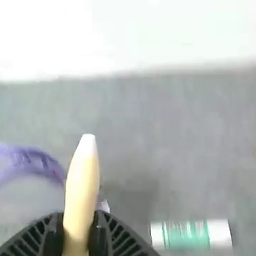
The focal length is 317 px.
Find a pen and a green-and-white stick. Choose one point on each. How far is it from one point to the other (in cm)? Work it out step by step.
Pen: at (79, 203), depth ≈ 11.8 cm
Green-and-white stick: at (190, 235), depth ≈ 35.0 cm
Gap in the image plane ≈ 13.2 cm
Depth gap = 35.0 - 11.8 = 23.2 cm
Distance = √(gap in the image plane² + depth gap²) = √(13.2² + 23.2²) = 26.7 cm
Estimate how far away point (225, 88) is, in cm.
43.8
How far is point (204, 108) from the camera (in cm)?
43.5
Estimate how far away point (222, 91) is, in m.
0.438
